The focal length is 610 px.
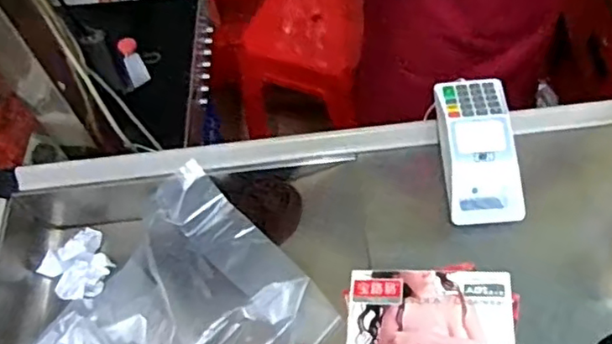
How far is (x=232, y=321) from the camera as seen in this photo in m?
0.649

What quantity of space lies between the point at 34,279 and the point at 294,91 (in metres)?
0.756

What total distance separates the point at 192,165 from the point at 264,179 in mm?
88

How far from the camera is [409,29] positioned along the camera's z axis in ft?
2.769

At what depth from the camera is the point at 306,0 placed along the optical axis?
137.6cm

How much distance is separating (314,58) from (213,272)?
72.9 centimetres

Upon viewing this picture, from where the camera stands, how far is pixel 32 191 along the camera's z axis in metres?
0.766

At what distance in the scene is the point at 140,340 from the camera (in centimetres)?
71.6

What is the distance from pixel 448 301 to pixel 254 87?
3.276 feet

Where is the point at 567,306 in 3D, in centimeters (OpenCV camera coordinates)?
(27.4, 14.0, 60.8)

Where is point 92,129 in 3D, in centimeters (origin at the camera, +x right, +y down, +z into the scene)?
(-26.4, -5.1, 78.4)

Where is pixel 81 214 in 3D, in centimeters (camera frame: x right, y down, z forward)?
(-29.9, 5.9, 83.6)

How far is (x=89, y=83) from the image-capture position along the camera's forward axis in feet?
2.470

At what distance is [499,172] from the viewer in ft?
2.146

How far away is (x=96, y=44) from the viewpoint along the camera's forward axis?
2.491 ft

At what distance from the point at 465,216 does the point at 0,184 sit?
547 mm

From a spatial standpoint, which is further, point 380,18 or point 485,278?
point 380,18

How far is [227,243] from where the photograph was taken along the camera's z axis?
709mm

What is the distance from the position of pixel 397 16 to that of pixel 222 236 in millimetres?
385
